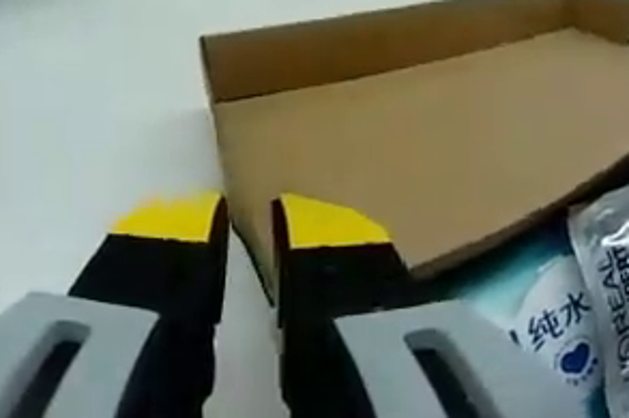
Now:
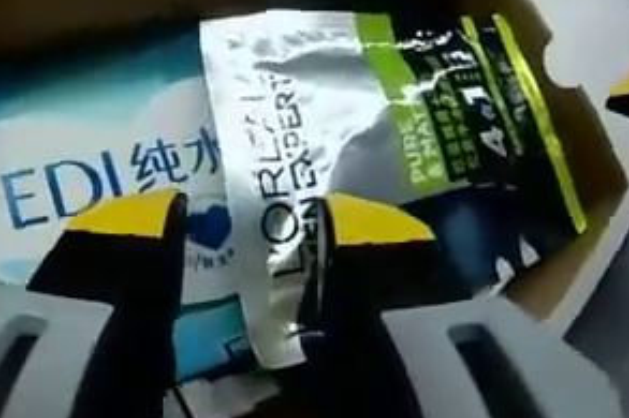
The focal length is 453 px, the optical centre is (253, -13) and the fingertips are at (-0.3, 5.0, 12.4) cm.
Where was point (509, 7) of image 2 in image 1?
out of view
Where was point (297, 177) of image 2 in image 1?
out of view
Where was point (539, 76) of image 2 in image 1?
out of view
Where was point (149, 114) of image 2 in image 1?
[534, 294]
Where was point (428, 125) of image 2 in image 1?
out of view
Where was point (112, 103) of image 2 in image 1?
[507, 292]
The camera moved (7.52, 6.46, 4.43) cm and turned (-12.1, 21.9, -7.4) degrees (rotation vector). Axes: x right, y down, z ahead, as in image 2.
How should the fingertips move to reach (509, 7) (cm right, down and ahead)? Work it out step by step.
In image 1: out of view, so can't triangulate
Estimated depth: about 20.7 cm
Right of the camera: about 13.2 cm
Down from the camera: about 1.0 cm
Offset = (right, down, depth) - fingertips = (13.2, 1.0, 20.7) - (-0.3, 5.0, 12.4) = (13.5, -4.0, 8.3) cm
Would closing now pinch that exact spot? no
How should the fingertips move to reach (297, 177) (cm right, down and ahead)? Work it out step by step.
In image 1: out of view, so can't triangulate
Estimated depth: about 12.7 cm
Right of the camera: about 1.3 cm
Down from the camera: about 5.7 cm
Offset = (right, down, depth) - fingertips = (1.3, 5.7, 12.7) - (-0.3, 5.0, 12.4) = (1.6, 0.7, 0.3) cm
Would closing now pinch that exact spot? yes
